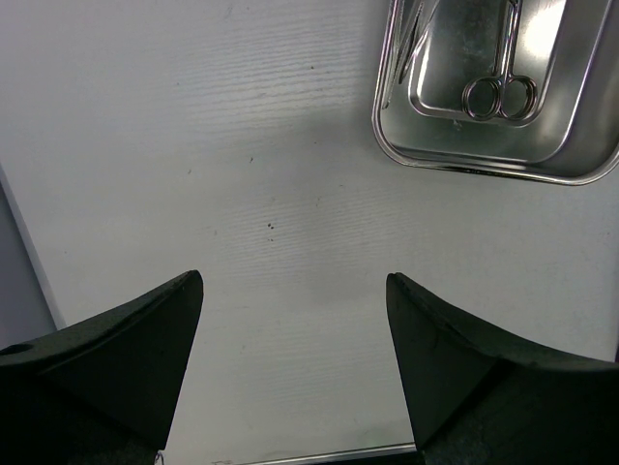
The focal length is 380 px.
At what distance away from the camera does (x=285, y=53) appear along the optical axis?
24.9 cm

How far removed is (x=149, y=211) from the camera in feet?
0.921

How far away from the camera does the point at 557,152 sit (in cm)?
26.5

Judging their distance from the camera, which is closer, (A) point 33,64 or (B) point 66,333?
(B) point 66,333

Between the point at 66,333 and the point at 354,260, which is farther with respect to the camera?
the point at 354,260

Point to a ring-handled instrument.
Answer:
(498, 92)

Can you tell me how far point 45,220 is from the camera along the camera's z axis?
0.923 ft

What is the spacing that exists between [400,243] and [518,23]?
16.4cm

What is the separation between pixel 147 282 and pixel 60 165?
0.344ft

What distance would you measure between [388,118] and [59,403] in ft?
0.807

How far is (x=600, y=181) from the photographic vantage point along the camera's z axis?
0.278 metres

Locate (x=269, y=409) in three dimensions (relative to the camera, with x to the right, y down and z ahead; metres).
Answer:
(-0.034, 0.154, 0.339)

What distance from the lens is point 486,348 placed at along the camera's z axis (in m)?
0.076

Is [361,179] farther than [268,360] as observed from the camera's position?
No

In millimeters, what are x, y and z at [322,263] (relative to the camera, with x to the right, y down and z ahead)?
(12, 20, 296)

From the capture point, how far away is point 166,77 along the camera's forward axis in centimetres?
25.2

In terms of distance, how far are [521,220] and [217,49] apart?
0.822ft

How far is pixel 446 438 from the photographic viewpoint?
3.41 inches
